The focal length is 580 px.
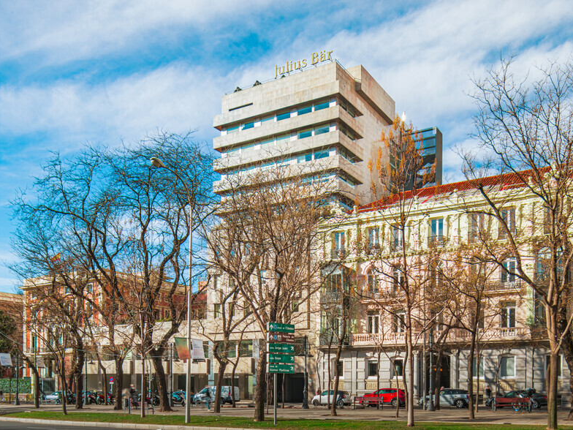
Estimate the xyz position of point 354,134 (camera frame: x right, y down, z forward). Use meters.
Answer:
(8.96, -10.61, 76.79)

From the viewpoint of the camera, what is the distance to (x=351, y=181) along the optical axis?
72.6 meters

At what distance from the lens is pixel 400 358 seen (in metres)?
47.5

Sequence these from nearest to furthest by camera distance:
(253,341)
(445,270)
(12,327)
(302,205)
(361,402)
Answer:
(302,205)
(445,270)
(361,402)
(253,341)
(12,327)

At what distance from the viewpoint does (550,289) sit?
19.9m

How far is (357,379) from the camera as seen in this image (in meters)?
50.6

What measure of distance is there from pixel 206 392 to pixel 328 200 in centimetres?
2885

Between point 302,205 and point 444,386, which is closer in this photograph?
point 302,205

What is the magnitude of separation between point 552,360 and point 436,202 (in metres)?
27.0

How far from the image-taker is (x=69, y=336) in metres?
43.4

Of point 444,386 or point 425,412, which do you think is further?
point 444,386

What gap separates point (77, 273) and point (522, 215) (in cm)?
2921

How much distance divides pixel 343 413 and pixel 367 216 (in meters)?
14.7

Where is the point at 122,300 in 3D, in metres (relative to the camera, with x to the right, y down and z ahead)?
(-9.71, 5.04, 34.55)

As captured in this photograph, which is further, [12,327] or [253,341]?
[12,327]

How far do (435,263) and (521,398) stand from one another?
14976 mm

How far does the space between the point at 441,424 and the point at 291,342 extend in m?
6.94

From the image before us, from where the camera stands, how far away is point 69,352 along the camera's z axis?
71167mm

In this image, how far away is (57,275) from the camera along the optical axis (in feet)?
134

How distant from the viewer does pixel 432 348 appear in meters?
36.1

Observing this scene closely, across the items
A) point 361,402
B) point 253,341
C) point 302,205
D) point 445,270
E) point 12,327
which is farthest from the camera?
point 12,327

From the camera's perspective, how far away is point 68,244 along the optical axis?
123 feet

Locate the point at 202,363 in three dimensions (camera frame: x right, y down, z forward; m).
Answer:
(-9.10, 16.18, 63.36)
